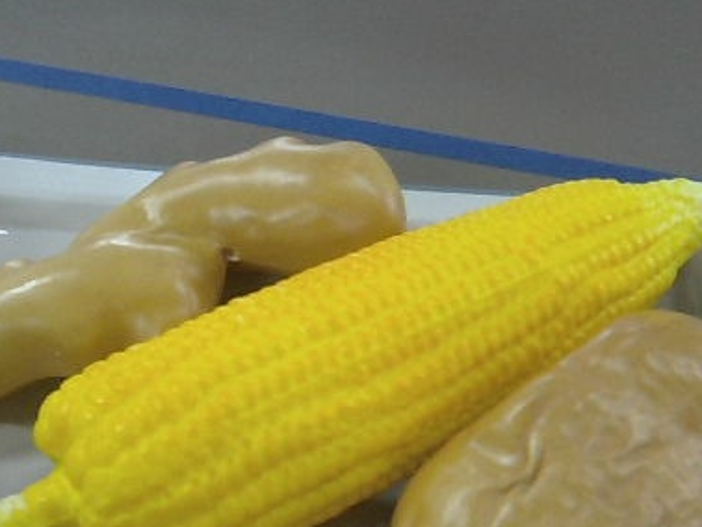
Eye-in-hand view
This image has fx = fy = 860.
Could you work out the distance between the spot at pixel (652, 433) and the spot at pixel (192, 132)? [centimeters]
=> 16.4cm
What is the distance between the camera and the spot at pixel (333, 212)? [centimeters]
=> 21.0cm
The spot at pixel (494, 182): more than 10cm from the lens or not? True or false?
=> True
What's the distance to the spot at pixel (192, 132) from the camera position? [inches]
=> 10.5in
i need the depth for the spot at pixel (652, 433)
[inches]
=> 6.4in
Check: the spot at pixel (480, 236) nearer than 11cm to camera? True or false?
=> False
